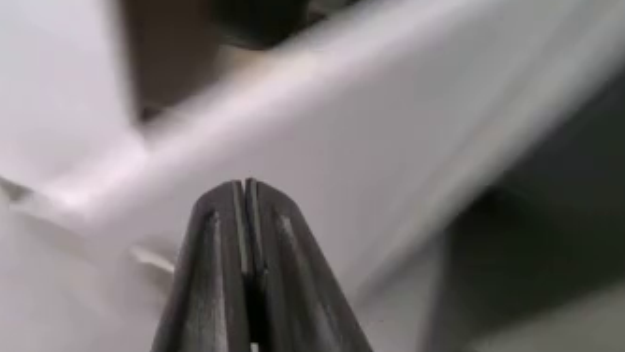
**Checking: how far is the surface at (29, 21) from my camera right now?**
49.4cm.

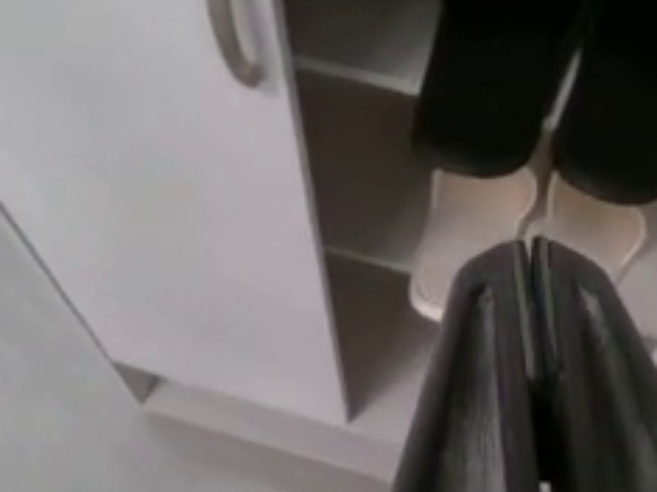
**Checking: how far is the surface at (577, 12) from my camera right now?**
56.5cm.

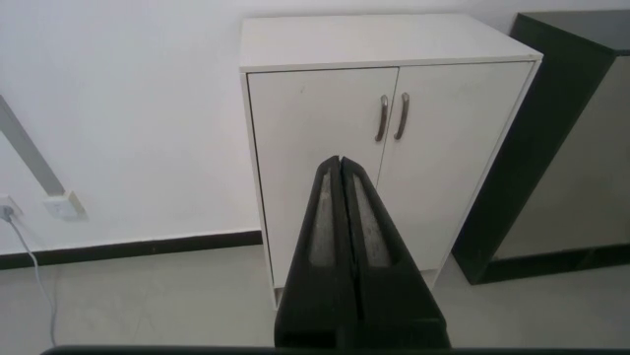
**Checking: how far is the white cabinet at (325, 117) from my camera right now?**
50.2cm.

